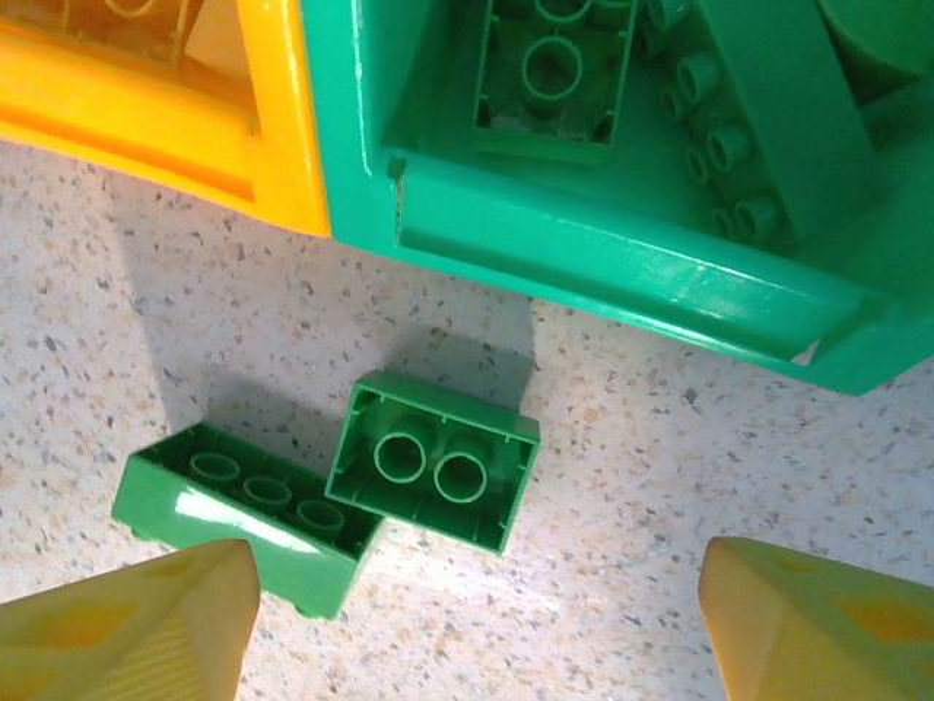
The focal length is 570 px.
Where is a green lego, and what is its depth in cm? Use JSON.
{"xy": [202, 485], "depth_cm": 14.8}
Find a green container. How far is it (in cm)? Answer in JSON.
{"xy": [610, 240], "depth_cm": 10.9}
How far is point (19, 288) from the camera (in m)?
0.172
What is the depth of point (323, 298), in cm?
16.2
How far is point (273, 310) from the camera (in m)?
0.164
